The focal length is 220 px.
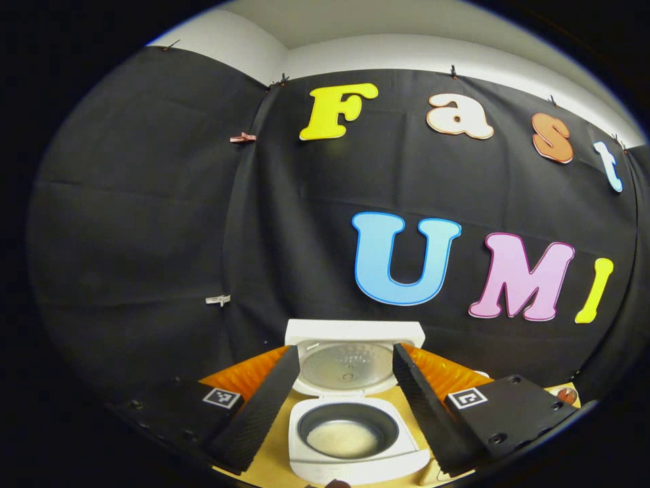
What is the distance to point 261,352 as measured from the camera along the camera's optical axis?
30.29 inches

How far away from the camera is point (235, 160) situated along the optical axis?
760mm

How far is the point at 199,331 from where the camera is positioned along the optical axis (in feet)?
2.142

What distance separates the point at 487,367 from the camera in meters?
0.456

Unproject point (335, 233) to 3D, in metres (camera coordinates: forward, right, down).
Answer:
(0.683, 0.033, -0.038)

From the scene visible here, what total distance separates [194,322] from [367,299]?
628 millimetres

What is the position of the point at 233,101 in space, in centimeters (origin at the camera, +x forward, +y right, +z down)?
(67.0, -40.5, -68.8)

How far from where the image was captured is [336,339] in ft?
0.977

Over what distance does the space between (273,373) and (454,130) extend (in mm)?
779

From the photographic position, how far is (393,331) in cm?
29.9

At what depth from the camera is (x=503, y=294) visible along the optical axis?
476 millimetres

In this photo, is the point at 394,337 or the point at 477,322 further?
the point at 477,322

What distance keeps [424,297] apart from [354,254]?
0.861 ft

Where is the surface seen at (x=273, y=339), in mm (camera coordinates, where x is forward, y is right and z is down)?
(755, -207, 418)

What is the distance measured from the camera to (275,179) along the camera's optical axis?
28.53 inches

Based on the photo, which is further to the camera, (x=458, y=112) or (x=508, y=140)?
(x=458, y=112)

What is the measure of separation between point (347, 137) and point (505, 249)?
2.144 feet

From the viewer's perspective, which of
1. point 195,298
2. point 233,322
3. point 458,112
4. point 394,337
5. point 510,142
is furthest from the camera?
point 233,322

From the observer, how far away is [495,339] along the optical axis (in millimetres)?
468

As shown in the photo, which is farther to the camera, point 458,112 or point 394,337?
point 458,112

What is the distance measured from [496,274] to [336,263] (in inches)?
19.96

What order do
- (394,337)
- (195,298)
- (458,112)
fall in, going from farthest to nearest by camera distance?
(195,298)
(458,112)
(394,337)

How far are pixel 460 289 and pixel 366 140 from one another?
611mm
